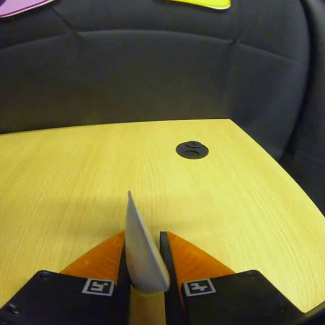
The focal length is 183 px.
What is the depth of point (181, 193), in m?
0.212
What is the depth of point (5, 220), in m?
0.167
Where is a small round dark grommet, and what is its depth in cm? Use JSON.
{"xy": [192, 150], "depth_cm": 29.7}
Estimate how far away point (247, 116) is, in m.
0.402
